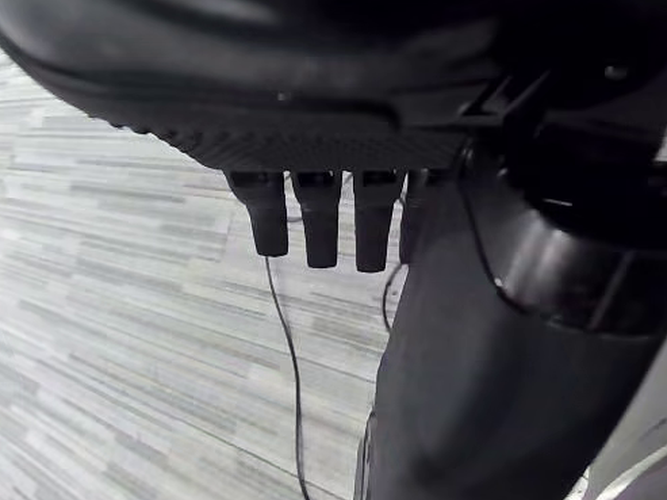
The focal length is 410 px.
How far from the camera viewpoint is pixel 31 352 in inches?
44.75

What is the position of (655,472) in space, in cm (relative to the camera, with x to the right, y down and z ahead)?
(19.7, 13.6, 22.5)

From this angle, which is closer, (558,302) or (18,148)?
(558,302)

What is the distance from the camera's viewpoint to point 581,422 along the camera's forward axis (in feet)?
0.392

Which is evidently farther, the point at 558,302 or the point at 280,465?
the point at 280,465

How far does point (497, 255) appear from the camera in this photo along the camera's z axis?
11.8 centimetres

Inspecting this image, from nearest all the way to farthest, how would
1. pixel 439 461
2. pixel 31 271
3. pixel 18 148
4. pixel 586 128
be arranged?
pixel 586 128 → pixel 439 461 → pixel 31 271 → pixel 18 148

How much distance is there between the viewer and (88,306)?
1054 millimetres

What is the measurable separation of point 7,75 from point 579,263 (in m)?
1.986

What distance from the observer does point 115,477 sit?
886 millimetres

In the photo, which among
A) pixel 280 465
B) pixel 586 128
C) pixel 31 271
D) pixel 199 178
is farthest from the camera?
pixel 31 271

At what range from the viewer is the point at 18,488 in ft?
3.444

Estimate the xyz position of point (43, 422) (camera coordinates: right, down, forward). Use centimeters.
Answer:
(-72.7, 43.5, 105.0)

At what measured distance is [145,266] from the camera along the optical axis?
0.976 m

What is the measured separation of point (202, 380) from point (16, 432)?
0.674 metres

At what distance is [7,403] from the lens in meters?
1.150

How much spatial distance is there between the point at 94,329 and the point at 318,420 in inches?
26.05

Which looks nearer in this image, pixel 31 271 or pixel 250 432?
pixel 250 432

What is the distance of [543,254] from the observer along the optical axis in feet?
0.336

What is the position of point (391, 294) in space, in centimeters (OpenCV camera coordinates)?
(9.5, 7.3, 65.4)

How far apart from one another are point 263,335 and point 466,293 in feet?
2.356

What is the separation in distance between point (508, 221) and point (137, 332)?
1012mm

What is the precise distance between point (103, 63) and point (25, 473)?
4.513 ft
